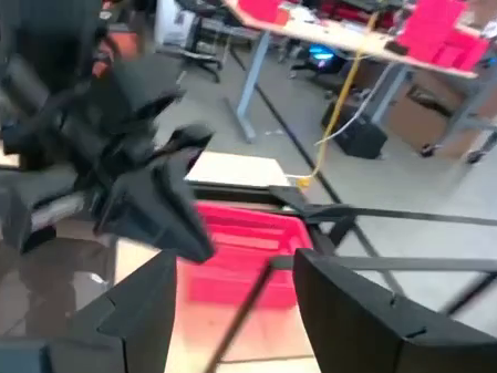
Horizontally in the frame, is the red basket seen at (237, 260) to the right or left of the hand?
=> Right.
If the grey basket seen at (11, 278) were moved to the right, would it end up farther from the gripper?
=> No.
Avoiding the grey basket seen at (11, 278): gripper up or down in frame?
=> Up.
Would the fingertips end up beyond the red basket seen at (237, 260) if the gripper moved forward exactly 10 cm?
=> No.
